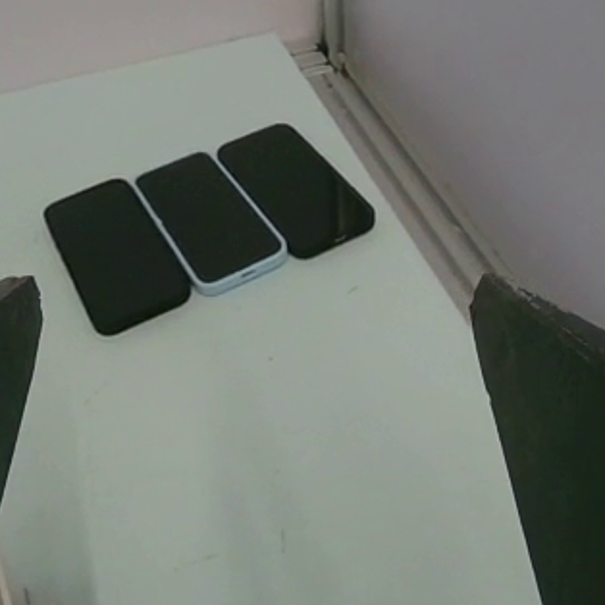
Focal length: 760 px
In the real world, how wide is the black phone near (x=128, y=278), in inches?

About 2.9 inches, judging by the image.

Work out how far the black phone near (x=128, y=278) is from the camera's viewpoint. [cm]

I'd say 55.3 centimetres.

